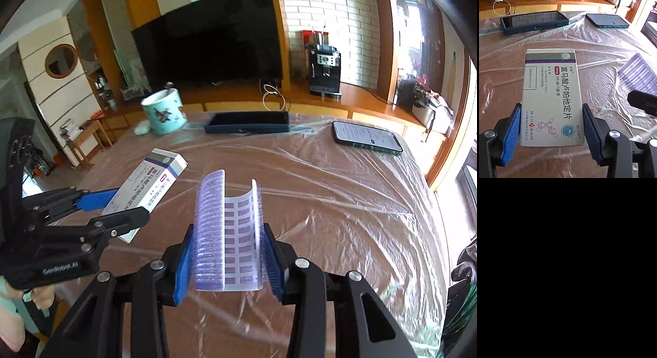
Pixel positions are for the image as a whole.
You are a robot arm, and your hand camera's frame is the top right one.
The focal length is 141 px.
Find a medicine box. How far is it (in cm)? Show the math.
Location: (553, 96)
Endpoints: (522, 98), (581, 97)
Size in pixels = √((581 − 522)² + (98 − 97)²) = 59 px
Real size ≈ 4.9 cm
Depth = focal length × real size / size in pixels = 141 × 4.9 / 59 = 11.7 cm
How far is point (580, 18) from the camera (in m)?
0.367
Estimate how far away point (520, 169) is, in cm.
13.4
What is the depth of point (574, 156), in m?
0.151
